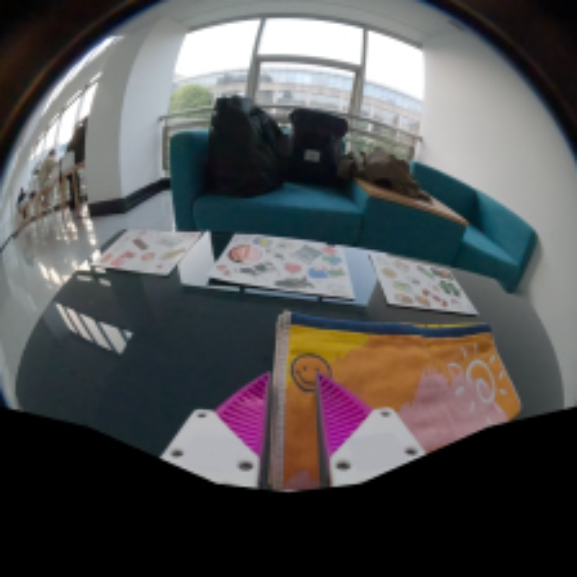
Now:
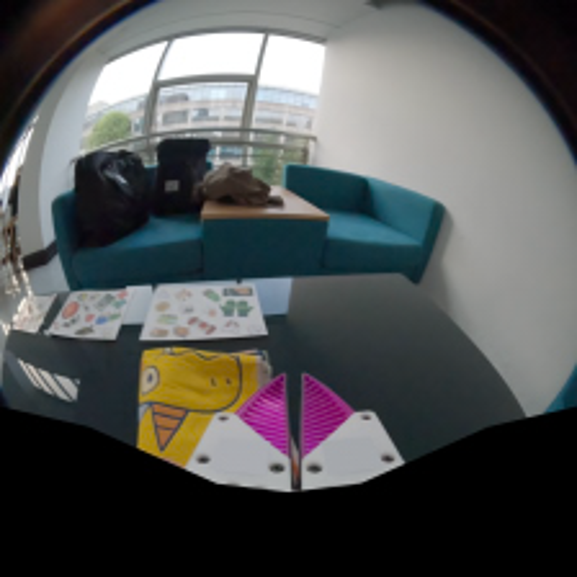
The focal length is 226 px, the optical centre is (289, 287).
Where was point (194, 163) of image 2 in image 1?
[335, 139]
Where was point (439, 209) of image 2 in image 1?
[534, 237]
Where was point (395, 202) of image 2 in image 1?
[500, 220]
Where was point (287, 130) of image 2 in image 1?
[396, 127]
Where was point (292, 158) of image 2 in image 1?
[398, 154]
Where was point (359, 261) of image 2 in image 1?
[478, 268]
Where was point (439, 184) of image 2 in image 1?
[534, 213]
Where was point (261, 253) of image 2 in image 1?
[413, 242]
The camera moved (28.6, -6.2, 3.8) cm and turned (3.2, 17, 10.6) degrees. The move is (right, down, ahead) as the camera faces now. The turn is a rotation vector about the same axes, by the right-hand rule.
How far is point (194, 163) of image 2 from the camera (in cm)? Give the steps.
Same point in image 1: (335, 139)
Lens distortion: too large to triangulate
Depth by eye: about 93.7 cm
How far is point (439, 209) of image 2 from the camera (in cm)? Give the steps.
Same point in image 1: (534, 237)
Lens distortion: too large to triangulate
Depth by eye: about 90.9 cm
